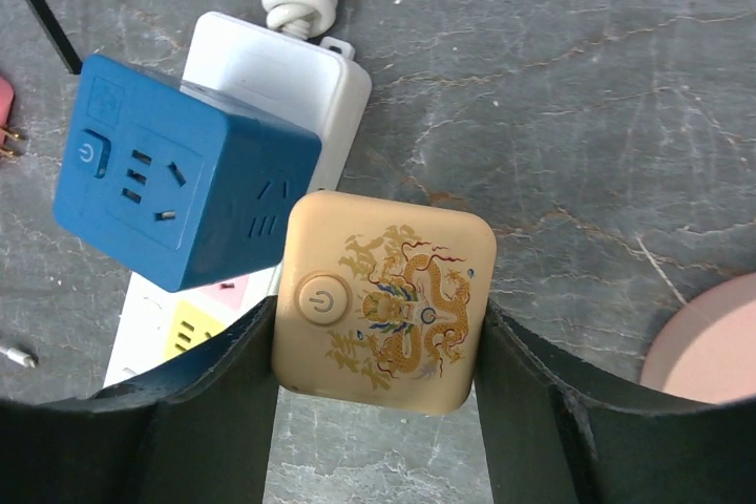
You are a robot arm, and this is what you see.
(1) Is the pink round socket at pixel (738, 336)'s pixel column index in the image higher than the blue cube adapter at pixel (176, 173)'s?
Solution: yes
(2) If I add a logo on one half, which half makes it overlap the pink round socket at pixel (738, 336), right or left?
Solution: right
